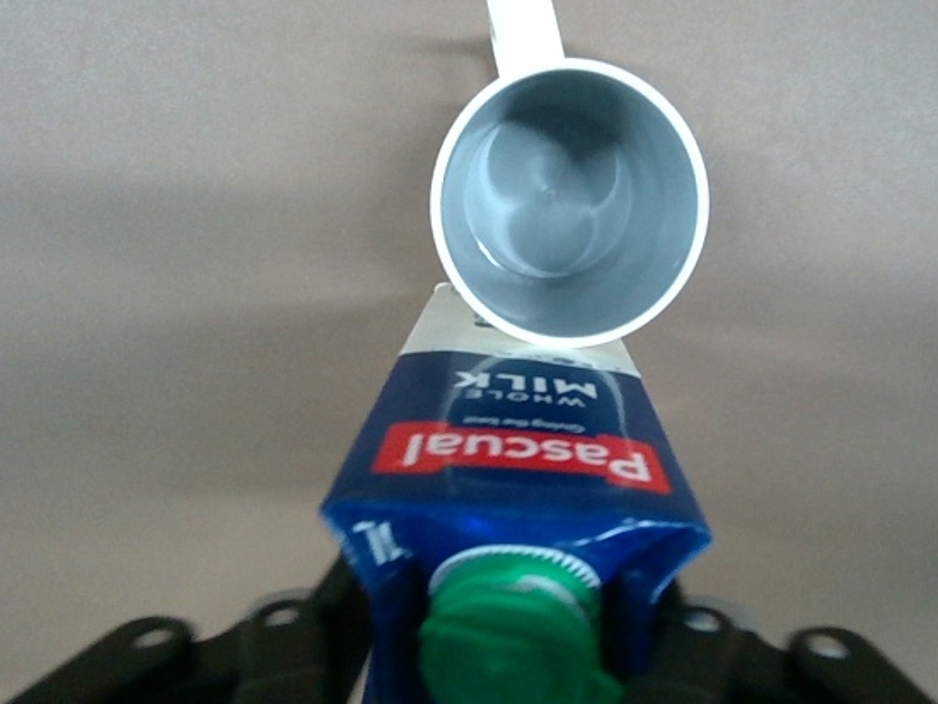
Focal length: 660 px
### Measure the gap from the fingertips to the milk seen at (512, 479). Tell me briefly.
The milk seen at (512, 479) sits 2.2 in from the gripper's fingertips.

